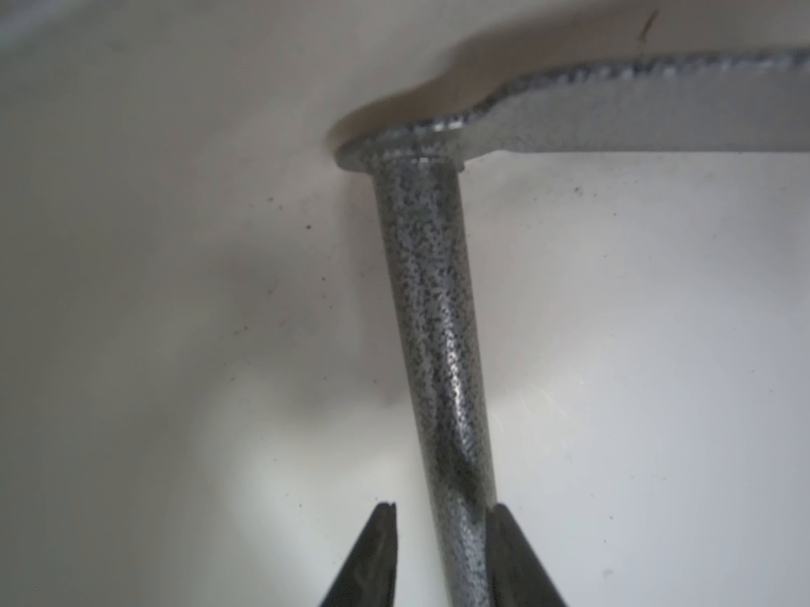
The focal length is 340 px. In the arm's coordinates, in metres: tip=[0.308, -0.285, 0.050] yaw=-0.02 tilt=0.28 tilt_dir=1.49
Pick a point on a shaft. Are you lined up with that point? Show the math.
Shaft: at (428, 315)
Spot straight below the gripper: (427, 490)
Error right in the picture ≈ 0.001 m
Error up in the picture ≈ 0.051 m
Picture right, in the arm's axes = (cos(yaw), sin(yaw)) = (cos(-0.02), sin(-0.02)) = (1.000, -0.020)
Picture up, in the arm's axes = (-sin(yaw), cos(yaw)) = (0.020, 1.000)
Move = error right × picture right + error up × picture up = 0.001 × (1.000, -0.020) + 0.051 × (0.020, 1.000) = (0.002, 0.051) m
Target = tip + move = (0.308, -0.285) + (0.002, 0.051) = (0.310, -0.234) m
Length of the move = √(0.002² + 0.051²) = 0.051 m
Lined up (within 0.02 m)? 0.051 ≥ 0.02, so no
